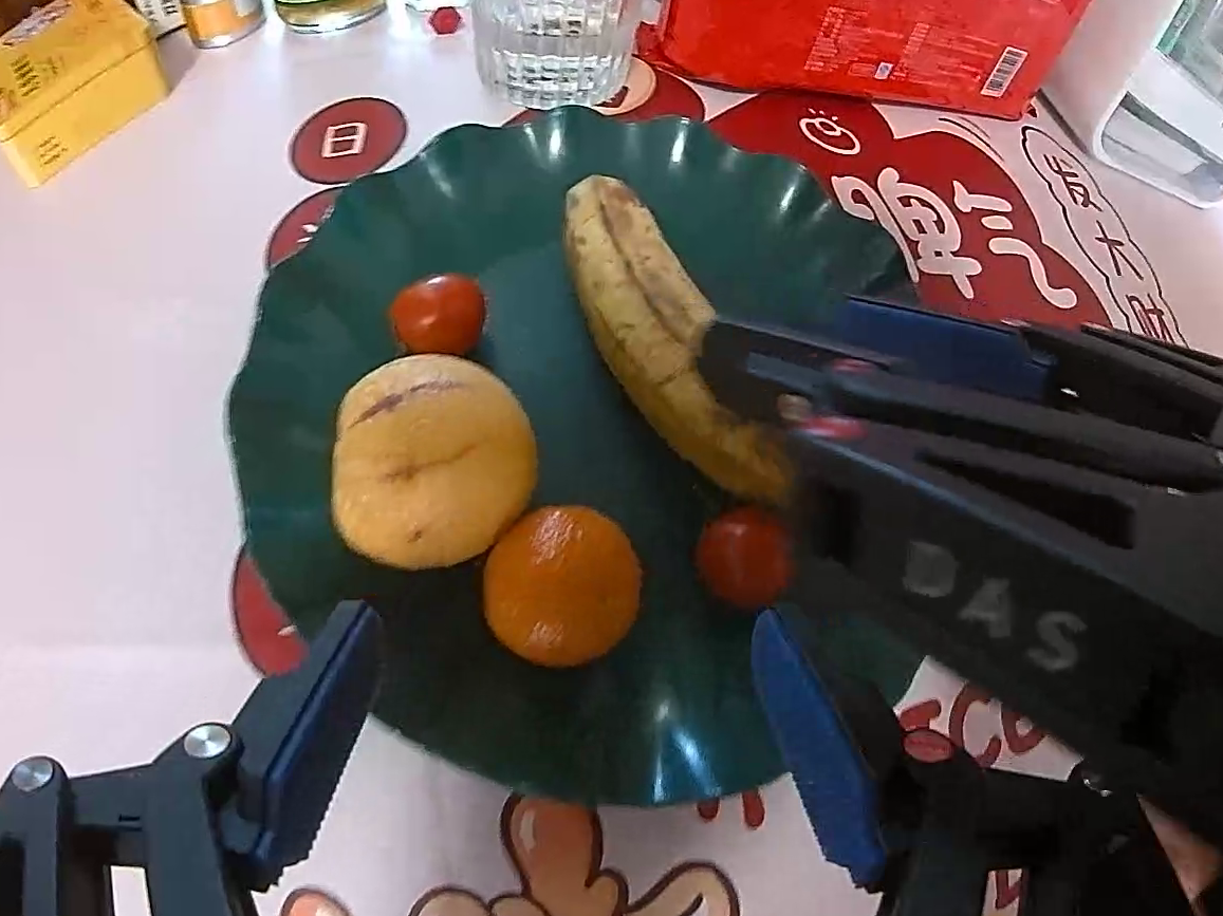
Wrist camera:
Along the camera's viewing axis, the green plate at pixel column 311, row 324 is 192 millimeters out.
Width-wise, the orange at pixel column 561, row 583 comes in at 38 millimeters.
Along the camera's viewing axis, the orange at pixel column 561, row 583 is 147 millimeters out.
Taking depth into account, the orange at pixel column 561, row 583 and the green plate at pixel column 311, row 324 are 114 millimeters apart.
